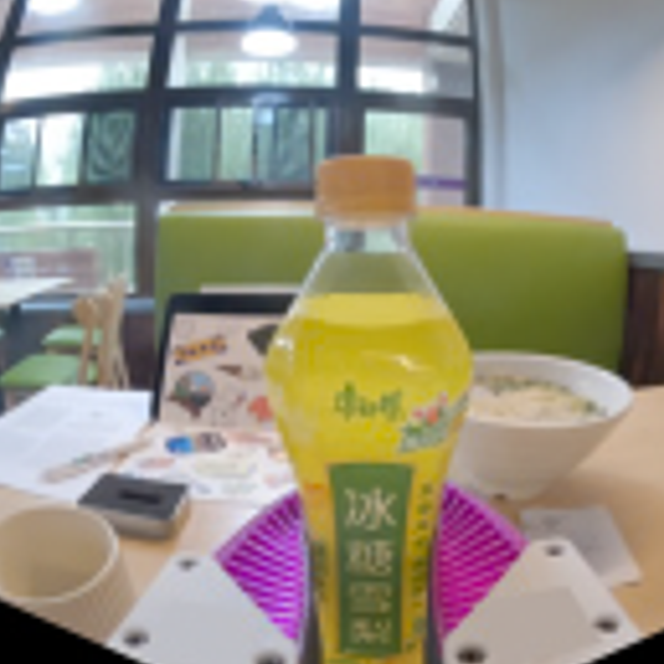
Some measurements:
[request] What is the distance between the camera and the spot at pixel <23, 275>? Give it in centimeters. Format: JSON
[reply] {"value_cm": 268}
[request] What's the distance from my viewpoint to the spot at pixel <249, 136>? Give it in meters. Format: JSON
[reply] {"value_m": 2.82}
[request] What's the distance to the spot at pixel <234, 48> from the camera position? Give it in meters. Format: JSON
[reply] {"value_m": 2.64}
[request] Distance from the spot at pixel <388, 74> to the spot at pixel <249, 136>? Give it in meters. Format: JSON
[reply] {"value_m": 1.08}
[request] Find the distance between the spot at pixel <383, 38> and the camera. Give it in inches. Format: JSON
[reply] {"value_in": 107}
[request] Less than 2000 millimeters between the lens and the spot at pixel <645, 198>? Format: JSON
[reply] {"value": true}
